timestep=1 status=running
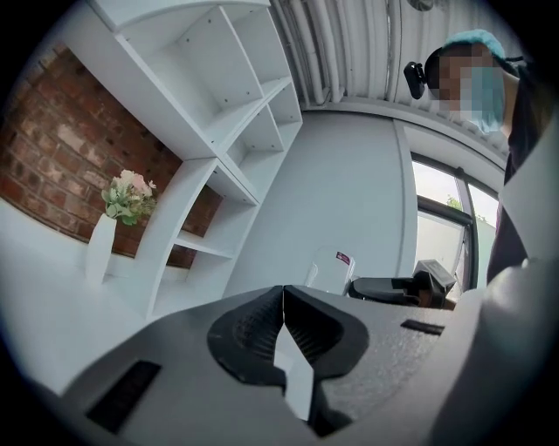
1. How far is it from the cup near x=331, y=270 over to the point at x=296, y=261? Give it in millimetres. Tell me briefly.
Around 599 mm, point to point.
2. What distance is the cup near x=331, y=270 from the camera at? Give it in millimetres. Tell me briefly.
Maybe 195 mm.
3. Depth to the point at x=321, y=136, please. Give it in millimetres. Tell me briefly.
Close to 1125 mm.
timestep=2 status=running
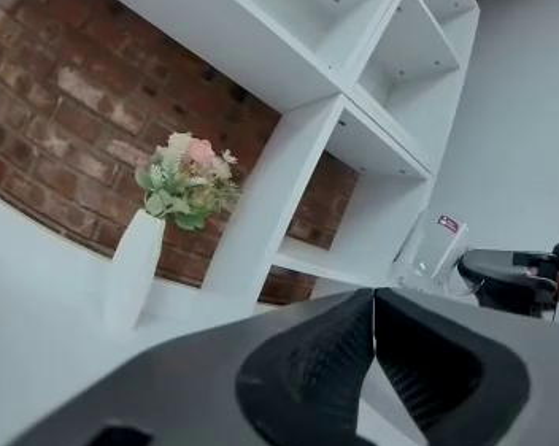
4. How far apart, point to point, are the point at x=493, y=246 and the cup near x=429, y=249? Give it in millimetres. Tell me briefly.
Roughly 509 mm.
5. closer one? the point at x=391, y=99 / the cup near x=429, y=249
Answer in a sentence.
I'd say the cup near x=429, y=249.
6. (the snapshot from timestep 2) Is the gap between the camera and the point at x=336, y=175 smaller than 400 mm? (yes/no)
no
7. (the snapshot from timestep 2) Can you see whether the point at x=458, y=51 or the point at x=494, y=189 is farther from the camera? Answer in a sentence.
The point at x=494, y=189 is deeper.
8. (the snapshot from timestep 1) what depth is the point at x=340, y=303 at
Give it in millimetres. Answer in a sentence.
I'd say 70 mm.
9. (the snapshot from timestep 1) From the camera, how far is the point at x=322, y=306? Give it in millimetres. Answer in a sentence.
I'd estimate 69 mm.
